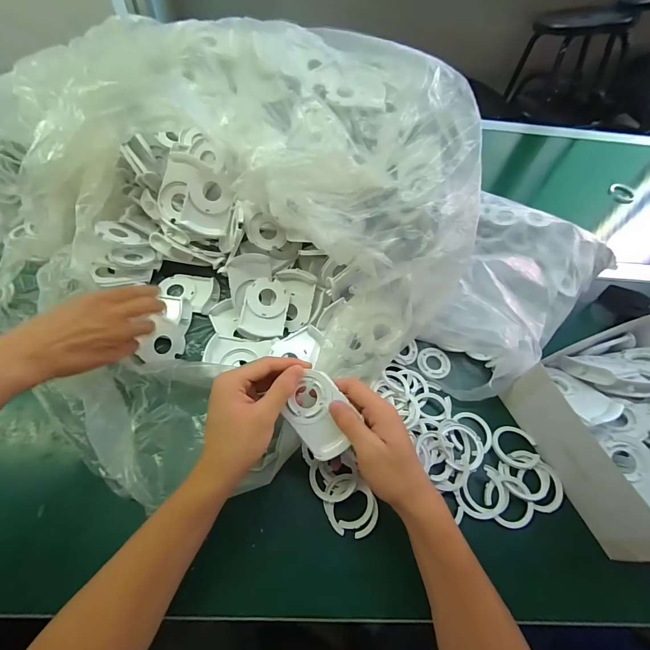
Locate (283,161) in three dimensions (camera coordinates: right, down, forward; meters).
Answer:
(-0.044, -0.175, 0.368)

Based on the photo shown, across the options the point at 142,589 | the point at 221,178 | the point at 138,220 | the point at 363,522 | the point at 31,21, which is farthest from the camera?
the point at 31,21

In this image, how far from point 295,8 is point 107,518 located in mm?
2348

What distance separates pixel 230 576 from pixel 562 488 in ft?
1.204

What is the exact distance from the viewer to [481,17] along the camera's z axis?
1.832m

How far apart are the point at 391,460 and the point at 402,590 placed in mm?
137

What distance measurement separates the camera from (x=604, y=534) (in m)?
0.359

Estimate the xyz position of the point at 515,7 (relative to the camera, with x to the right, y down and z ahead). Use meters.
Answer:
(0.959, -1.599, 1.738)

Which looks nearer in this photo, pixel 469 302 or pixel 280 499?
pixel 280 499

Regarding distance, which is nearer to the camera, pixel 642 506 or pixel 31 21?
pixel 642 506

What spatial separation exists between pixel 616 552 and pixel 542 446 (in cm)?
11.3

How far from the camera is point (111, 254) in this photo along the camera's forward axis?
467 millimetres

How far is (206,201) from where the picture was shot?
44.1 centimetres

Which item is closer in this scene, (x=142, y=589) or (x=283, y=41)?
(x=142, y=589)

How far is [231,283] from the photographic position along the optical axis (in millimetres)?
456

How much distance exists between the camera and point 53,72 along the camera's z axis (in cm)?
44.9

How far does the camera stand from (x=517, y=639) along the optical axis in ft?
0.920

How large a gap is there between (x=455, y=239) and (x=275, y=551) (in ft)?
1.239

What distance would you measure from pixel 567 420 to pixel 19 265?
69.6 cm

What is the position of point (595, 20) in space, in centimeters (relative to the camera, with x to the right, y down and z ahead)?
(95.3, -107.4, 121.7)

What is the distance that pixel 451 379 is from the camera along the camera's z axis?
460mm

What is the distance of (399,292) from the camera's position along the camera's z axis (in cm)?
39.6

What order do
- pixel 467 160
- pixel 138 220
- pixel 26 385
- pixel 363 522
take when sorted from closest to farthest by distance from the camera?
pixel 26 385
pixel 363 522
pixel 467 160
pixel 138 220
